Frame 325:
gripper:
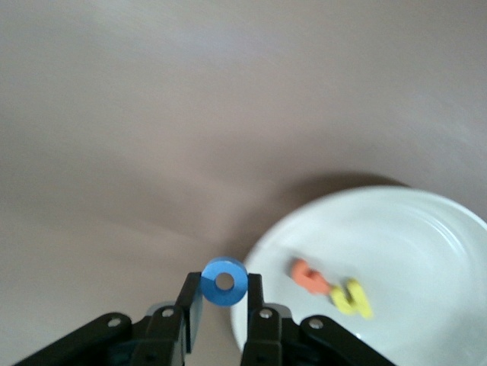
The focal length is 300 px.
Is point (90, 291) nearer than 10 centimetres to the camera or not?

No

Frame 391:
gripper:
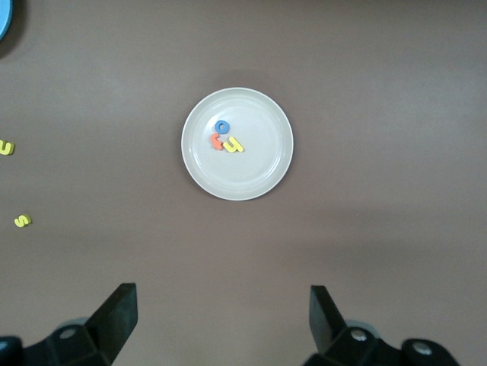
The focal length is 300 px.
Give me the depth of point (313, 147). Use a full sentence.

By my estimate, point (313, 147) is 54.5 centimetres from the camera.

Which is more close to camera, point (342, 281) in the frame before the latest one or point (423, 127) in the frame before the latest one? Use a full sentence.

The nearer to the camera, of point (342, 281) in the frame before the latest one and point (423, 127) in the frame before the latest one, is point (423, 127) in the frame before the latest one.

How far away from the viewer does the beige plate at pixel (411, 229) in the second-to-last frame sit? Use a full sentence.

Measured from the camera, the beige plate at pixel (411, 229) in the second-to-last frame is 20.8 centimetres away.

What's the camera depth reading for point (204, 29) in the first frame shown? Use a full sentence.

The image puts point (204, 29) in the first frame shown at a depth of 18.5 centimetres.

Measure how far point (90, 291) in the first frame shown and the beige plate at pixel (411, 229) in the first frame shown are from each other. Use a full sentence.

The distance separating point (90, 291) in the first frame shown and the beige plate at pixel (411, 229) in the first frame shown is roughly 26.0 centimetres.

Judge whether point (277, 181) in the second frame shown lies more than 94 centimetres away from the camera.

No

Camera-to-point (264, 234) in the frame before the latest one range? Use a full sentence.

The depth of point (264, 234) in the frame before the latest one is 22.4 centimetres.

